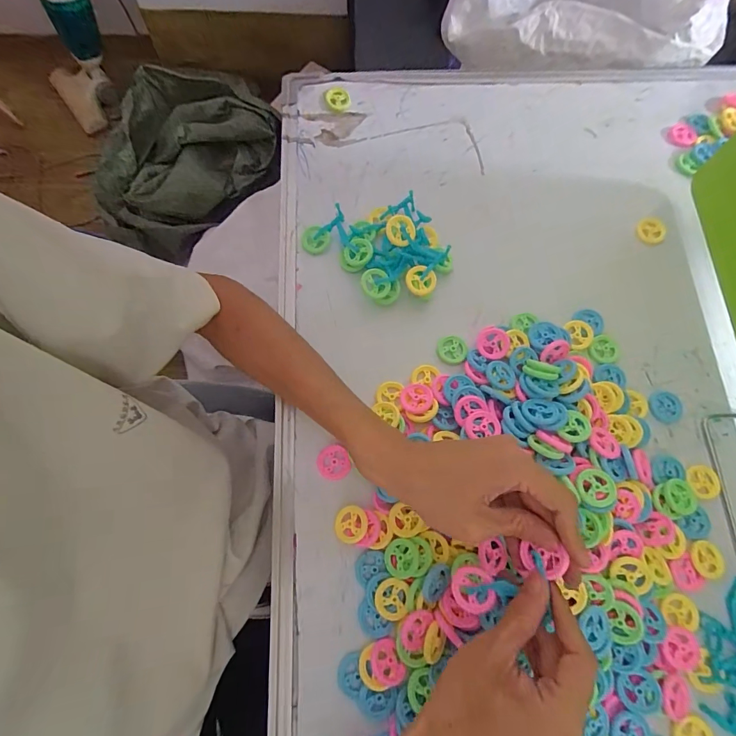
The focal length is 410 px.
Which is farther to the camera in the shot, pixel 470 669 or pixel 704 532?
pixel 704 532

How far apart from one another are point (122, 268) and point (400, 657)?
1.153 feet

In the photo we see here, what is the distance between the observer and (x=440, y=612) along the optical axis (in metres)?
0.313

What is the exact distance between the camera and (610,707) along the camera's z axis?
308 millimetres

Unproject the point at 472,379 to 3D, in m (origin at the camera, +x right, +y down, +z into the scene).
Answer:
(0.096, 0.010, 0.376)

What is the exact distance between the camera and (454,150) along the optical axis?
479 mm

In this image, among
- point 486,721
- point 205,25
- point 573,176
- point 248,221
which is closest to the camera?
point 486,721

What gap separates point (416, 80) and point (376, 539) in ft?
1.771

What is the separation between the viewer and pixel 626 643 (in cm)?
31.0

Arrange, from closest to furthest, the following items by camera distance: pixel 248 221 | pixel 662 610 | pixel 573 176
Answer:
1. pixel 662 610
2. pixel 573 176
3. pixel 248 221

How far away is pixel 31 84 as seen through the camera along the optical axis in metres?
1.171

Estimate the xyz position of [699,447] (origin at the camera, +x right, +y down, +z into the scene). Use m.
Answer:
(0.306, 0.073, 0.375)

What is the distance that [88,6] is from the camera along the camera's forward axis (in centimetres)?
100.2

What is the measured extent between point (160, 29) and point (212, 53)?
0.133 metres

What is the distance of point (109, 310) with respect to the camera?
270mm

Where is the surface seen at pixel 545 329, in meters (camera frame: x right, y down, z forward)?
(0.173, -0.037, 0.395)

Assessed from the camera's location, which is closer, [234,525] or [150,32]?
[234,525]

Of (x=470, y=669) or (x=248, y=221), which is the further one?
(x=248, y=221)

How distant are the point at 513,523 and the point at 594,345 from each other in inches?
8.86

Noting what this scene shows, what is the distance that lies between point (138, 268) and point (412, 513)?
0.925 feet

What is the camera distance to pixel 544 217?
48.2 cm

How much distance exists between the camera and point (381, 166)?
473 millimetres

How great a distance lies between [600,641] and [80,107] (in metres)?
1.574
